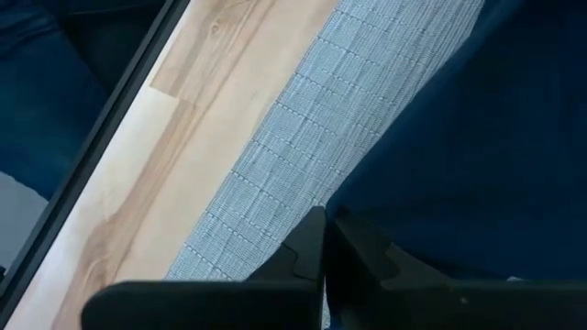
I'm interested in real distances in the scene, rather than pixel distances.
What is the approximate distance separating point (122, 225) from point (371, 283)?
196 mm

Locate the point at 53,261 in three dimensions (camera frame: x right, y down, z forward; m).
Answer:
(-0.170, 0.067, 0.206)

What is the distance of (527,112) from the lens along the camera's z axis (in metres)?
0.185

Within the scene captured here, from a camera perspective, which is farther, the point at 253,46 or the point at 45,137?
the point at 45,137

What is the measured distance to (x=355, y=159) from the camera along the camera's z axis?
18.7 cm

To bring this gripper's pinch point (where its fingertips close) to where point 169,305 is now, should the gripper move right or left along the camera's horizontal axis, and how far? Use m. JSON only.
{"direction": "left", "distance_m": 0.025}

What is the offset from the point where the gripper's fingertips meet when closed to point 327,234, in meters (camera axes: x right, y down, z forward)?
(-0.001, 0.002, -0.021)

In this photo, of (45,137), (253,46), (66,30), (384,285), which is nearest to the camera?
(384,285)

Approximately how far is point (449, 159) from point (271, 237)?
120 mm

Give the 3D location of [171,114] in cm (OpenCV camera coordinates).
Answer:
(-9.0, -3.8, 21.6)

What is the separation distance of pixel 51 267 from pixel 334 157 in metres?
0.211

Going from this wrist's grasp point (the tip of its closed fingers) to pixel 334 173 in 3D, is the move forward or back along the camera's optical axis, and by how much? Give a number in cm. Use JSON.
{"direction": "forward", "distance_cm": 7.8}

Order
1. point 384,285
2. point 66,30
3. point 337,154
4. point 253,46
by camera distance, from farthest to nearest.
1. point 66,30
2. point 253,46
3. point 337,154
4. point 384,285

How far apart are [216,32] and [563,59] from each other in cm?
23.6

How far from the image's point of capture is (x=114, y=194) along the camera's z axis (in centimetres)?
20.9

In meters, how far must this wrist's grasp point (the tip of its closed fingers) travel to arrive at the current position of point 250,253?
0.092

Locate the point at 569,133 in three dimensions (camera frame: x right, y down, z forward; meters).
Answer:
(0.167, -0.020, 0.179)

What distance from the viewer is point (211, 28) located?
0.741 ft

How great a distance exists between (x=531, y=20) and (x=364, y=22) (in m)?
0.108

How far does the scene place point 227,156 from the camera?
0.201 meters

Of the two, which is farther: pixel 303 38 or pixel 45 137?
pixel 45 137

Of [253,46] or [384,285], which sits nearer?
[384,285]

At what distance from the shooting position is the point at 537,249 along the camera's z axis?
0.554 feet

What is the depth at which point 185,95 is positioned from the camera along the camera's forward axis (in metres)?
0.217

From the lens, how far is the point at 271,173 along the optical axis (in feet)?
0.637

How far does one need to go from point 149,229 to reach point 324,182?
0.122 m

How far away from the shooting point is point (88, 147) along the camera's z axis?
0.220m
